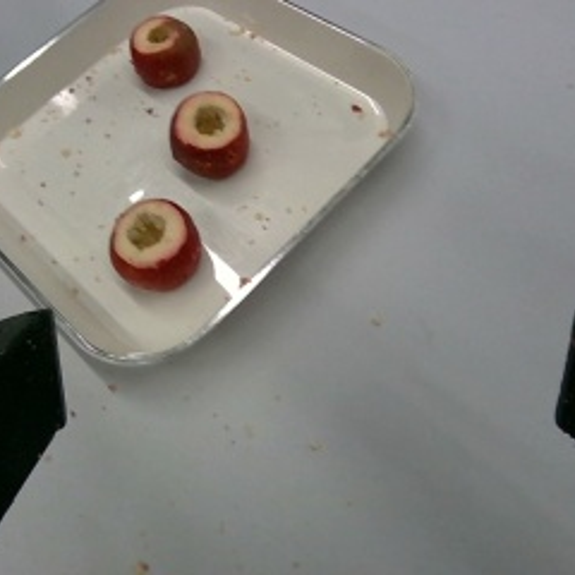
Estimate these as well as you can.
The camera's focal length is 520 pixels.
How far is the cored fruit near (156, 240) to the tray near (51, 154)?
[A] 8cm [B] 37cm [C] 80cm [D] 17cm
[A] 8cm
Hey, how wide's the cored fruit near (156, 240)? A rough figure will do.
3cm
